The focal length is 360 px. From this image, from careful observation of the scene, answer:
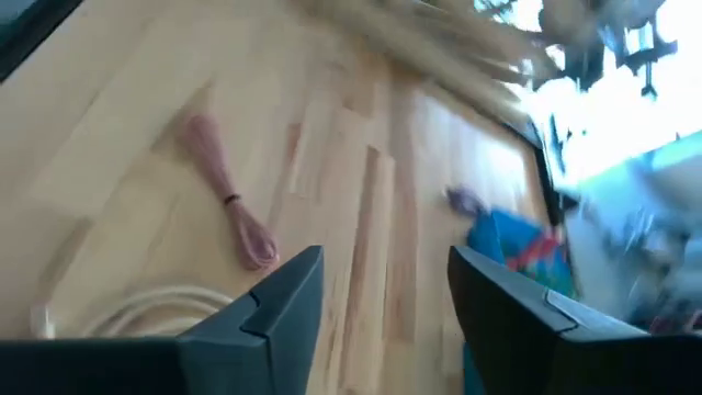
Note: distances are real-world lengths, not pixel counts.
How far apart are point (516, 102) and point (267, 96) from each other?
0.54 m

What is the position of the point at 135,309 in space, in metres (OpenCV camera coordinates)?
(-0.153, 0.078, 0.243)

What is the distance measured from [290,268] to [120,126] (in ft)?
0.94

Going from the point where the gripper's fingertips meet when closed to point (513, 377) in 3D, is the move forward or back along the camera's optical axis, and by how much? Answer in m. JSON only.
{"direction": "back", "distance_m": 0.037}

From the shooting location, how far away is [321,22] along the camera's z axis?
0.51m

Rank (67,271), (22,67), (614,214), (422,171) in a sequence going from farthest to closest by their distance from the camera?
1. (614,214)
2. (422,171)
3. (22,67)
4. (67,271)

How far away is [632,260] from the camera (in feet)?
9.80

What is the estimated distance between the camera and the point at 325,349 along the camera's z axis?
313mm

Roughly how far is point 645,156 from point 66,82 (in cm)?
430.8

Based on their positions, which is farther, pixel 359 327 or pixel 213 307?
pixel 359 327

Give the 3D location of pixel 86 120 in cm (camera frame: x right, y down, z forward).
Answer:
(-21.8, -6.1, 28.2)

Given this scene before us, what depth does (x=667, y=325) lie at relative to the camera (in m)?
2.23

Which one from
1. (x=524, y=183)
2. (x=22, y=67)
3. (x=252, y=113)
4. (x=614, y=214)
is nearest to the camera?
(x=22, y=67)

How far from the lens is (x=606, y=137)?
3378 mm

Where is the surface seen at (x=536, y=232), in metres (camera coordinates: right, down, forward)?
(0.262, 0.052, 0.521)

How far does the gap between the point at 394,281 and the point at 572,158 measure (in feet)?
11.14

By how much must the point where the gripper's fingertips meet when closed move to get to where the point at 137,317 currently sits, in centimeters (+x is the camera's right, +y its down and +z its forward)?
(-16.3, 6.5, 13.4)

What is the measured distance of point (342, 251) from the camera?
367 mm

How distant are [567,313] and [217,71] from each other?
1.286ft

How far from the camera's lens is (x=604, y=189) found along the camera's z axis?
10.929 ft

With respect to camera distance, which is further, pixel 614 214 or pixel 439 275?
pixel 614 214

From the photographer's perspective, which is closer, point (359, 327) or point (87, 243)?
point (87, 243)

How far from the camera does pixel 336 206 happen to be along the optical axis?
15.24 inches

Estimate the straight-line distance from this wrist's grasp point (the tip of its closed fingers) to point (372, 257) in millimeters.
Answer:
282

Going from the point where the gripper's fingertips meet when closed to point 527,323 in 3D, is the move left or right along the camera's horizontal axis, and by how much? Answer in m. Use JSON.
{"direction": "right", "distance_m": 0.021}

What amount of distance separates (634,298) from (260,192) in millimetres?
3345

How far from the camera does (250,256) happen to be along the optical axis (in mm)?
309
